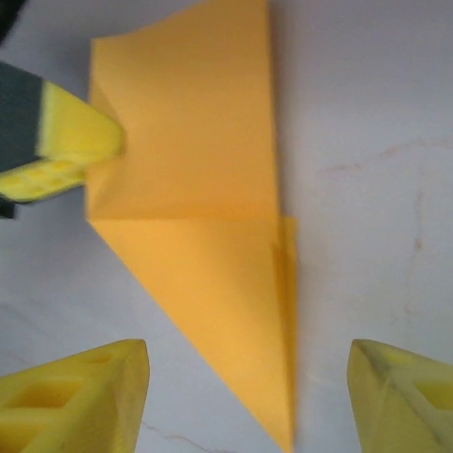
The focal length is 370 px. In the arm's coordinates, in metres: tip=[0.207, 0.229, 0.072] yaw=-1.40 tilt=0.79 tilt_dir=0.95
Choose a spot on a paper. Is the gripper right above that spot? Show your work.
Paper: pixel (185, 208)
Where the gripper would land: (339, 321)
Error right in the image ≈ -0.066 m
Error up in the image ≈ 0.046 m
Image right, in the arm's axes = (cos(yaw), sin(yaw)) = (cos(-1.40), sin(-1.40)) = (0.170, -0.985)
Image up, in the arm's axes = (-sin(yaw), cos(yaw)) = (0.985, 0.170)
Move = error right × image right + error up × image up = -0.066 × (0.170, -0.985) + 0.046 × (0.985, 0.170) = (0.034, 0.073) m
Target = tip + move = (0.207, 0.229) + (0.034, 0.073) = (0.241, 0.302) m
Length of the move = √(0.034² + 0.073²) = 0.081 m
Lined up (within 0.02 m)? 0.081 ≥ 0.02, so no
